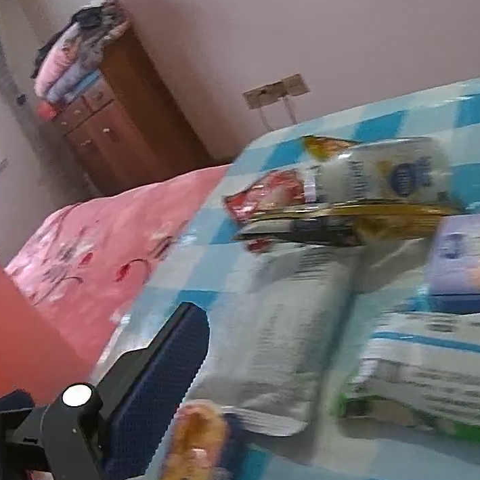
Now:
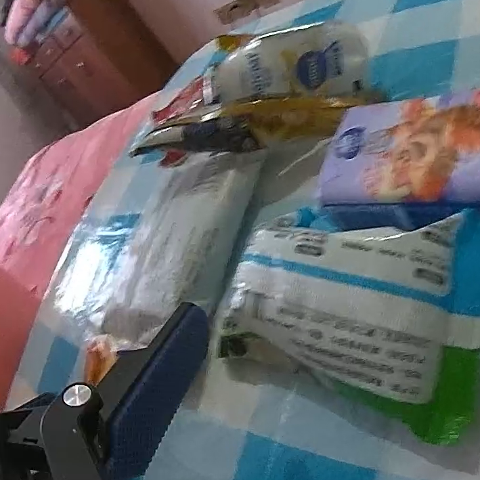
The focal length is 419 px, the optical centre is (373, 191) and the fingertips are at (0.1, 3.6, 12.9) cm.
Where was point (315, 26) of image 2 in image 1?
[405, 141]
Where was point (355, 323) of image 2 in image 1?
out of view
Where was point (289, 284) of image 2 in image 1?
[425, 354]
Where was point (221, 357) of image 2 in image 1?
[339, 416]
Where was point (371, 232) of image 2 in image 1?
out of view
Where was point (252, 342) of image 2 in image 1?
[377, 403]
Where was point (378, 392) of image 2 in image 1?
out of view
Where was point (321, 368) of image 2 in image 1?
[449, 416]
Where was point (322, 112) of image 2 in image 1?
[419, 217]
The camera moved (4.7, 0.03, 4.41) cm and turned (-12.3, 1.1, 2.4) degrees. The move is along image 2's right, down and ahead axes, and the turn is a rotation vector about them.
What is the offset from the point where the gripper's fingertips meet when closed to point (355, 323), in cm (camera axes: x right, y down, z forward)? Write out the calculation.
In image 1: out of view, so can't triangulate
Depth ≈ 11.7 cm
Right of the camera = (x − centre x) × depth ÷ focal length = (355 − 373) × 11.7 ÷ 419 = -0.5 cm
Down from the camera = (y − centre y) × depth ÷ focal length = (323 − 191) × 11.7 ÷ 419 = 3.7 cm
From the fingertips = (right, down, depth) − fingertips = (-0.5, 3.7, 11.7) − (0.1, 3.6, 12.9) = (-0.6, 0.1, -1.2) cm
Between the fingers? yes
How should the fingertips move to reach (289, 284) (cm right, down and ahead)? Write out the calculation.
In image 1: (425, 354)
Lens distortion: large, but it mostly cancels out here
Without the rotation = (425, 354) rotated by (12.3, -1.1, -2.4) degrees = (419, 255)
Shift in x = 419 − 289 = 130 px
Pixels from centre = 419 − 373 = 46 px
Depth = (focal length × move right − pixels from centre × move ahead) ÷ shift = (419 × 4.7 − 46 × 4.41) ÷ 130 = (1969.3 − 202.86) ÷ 130 = 1766.44 ÷ 130 = 13.6 cm
Right of the camera = (x − centre x) × depth ÷ focal length = (289 − 373) × 13.6 ÷ 419 = -2.7 cm
Down from the camera = (y − centre y) × depth ÷ focal length = (284 − 191) × 13.6 ÷ 419 = 3.0 cm
From the fingertips = (right, down, depth) − fingertips = (-2.7, 3.0, 13.6) − (0.1, 3.6, 12.9) = (-2.8, -0.6, 0.7) cm
Between the fingers? maybe
